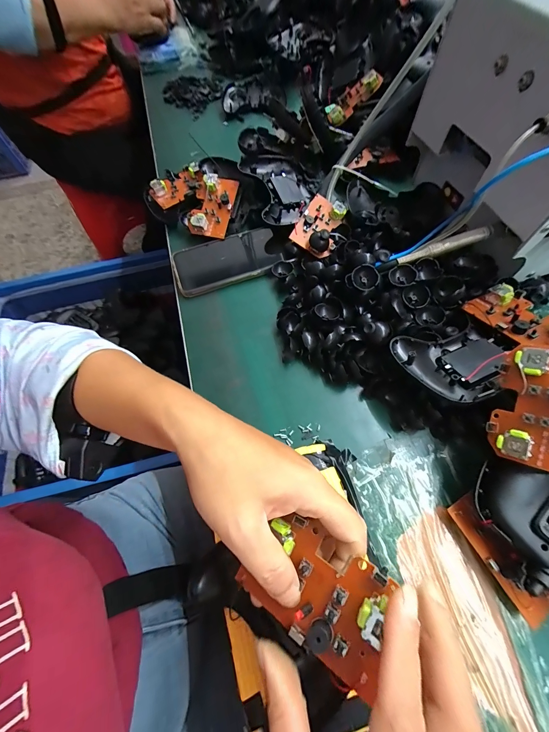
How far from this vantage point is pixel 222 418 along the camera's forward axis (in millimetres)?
178

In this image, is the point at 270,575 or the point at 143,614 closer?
the point at 270,575

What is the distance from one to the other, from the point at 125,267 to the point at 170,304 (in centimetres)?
16.8

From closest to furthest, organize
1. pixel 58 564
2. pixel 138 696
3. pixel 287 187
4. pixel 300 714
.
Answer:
1. pixel 300 714
2. pixel 58 564
3. pixel 138 696
4. pixel 287 187

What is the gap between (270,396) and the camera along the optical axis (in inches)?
12.68

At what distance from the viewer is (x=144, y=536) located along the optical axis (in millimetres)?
364

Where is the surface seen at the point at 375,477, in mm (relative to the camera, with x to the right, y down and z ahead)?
(97, 108, 280)

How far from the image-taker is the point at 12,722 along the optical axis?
0.434 ft

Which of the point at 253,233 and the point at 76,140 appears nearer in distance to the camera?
the point at 253,233

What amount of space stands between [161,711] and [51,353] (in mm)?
351

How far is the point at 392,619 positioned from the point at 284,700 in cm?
6.9

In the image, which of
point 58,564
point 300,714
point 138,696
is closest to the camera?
point 300,714

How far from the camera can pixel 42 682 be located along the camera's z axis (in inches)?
5.77

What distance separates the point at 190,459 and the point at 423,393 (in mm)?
240

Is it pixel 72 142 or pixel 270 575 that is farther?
pixel 72 142

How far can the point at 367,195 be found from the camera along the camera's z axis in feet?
1.352

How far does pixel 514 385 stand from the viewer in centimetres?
23.1

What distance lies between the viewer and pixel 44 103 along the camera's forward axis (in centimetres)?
66.3

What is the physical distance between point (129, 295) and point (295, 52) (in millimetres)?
763

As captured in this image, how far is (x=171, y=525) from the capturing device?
404 mm

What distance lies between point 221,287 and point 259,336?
91 millimetres

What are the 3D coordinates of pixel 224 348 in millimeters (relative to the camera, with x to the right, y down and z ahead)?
(-61, -21, 350)

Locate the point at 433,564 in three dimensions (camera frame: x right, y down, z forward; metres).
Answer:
(0.137, 0.170, 0.248)
